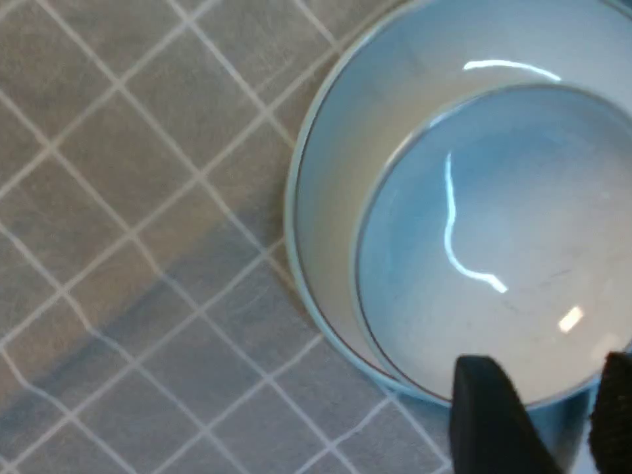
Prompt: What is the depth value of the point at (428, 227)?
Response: About 26.2 centimeters

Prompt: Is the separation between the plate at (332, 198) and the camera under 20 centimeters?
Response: Nope

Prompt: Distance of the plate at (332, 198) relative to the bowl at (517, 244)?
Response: About 8.7 centimeters

